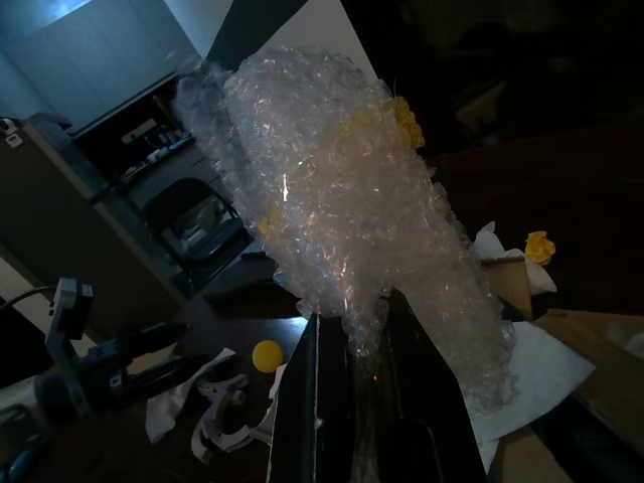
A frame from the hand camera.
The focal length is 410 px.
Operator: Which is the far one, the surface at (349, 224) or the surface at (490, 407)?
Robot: Comparing the surface at (349, 224) with the surface at (490, 407), the object at greater depth is the surface at (490, 407).
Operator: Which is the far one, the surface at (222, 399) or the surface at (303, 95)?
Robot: Comparing the surface at (222, 399) with the surface at (303, 95), the object at greater depth is the surface at (222, 399).
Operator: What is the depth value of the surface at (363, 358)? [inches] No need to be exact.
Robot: By my estimate, the surface at (363, 358) is 3 in from the camera.
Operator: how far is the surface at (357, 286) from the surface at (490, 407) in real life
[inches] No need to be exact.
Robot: The surface at (490, 407) and the surface at (357, 286) are 3 in apart.
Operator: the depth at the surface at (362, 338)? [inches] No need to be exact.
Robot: The depth of the surface at (362, 338) is 3 in.
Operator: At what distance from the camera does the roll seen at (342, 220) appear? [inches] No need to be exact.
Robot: By my estimate, the roll seen at (342, 220) is 4 in from the camera.
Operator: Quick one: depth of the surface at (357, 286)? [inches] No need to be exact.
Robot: From where the picture was taken, the surface at (357, 286) is about 3 in away.
